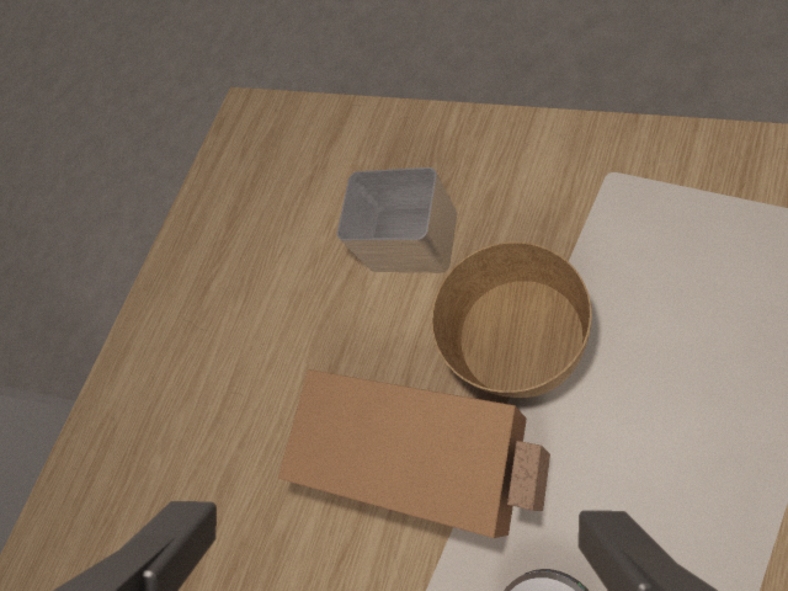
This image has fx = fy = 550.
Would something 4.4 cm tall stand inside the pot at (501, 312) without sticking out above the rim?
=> Yes
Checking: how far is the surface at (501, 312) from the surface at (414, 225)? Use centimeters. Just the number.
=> 14.8
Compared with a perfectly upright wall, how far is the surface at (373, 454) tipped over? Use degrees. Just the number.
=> 90
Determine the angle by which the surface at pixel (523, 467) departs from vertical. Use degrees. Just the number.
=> 90
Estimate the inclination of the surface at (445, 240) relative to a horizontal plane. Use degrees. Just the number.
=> 90
